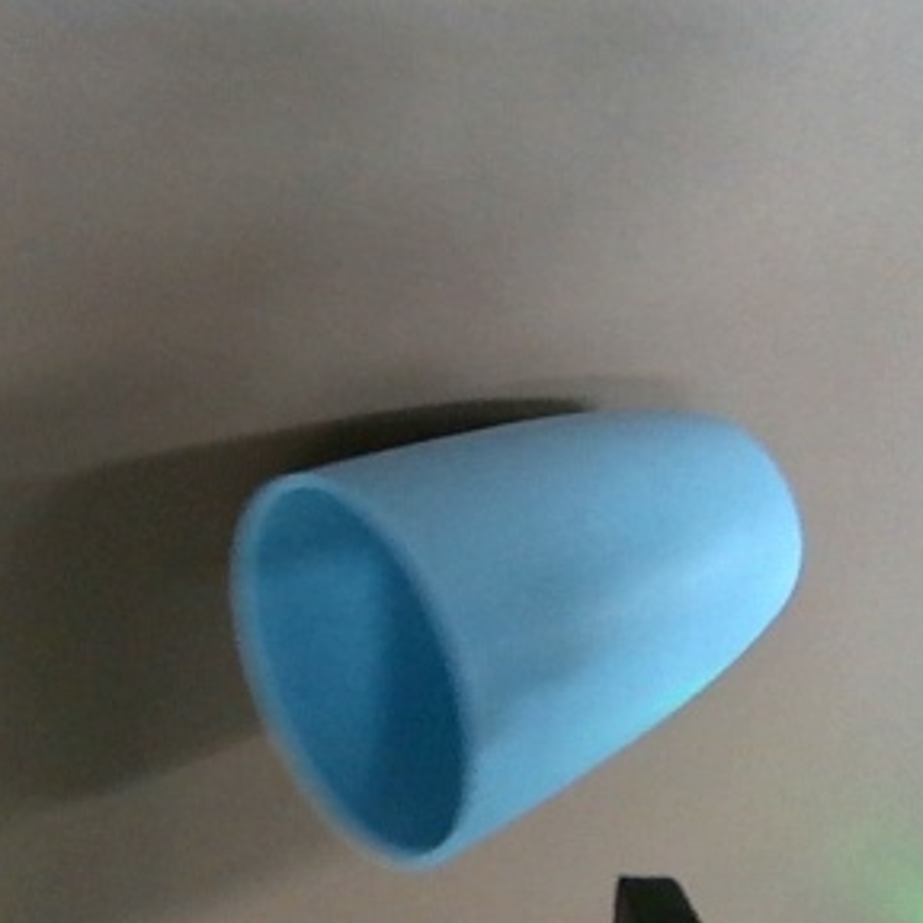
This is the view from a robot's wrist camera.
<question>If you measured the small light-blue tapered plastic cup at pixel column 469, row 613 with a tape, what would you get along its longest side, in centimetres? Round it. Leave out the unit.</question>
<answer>11</answer>
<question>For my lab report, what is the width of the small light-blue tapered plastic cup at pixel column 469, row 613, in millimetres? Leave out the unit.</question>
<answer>65</answer>
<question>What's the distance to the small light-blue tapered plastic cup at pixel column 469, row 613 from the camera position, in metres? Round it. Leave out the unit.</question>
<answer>0.20</answer>
